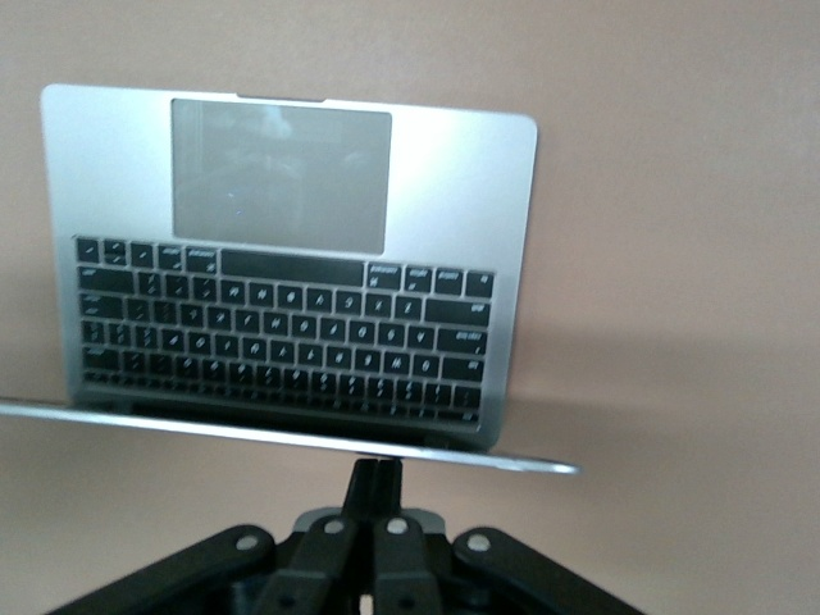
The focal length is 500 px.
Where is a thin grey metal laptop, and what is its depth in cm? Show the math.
Position in the image: (288, 265)
Edges: (55, 250), (517, 283)
Apparent size = √((517 − 55)² + (283 − 250)²) = 463 px
Actual size ≈ 30.2 cm
Depth = focal length × actual size ÷ apparent size = 500 × 30.2 ÷ 463 = 32.6 cm
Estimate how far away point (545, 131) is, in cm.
29.3
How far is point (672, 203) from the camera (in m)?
0.296
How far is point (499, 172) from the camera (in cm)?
29.2
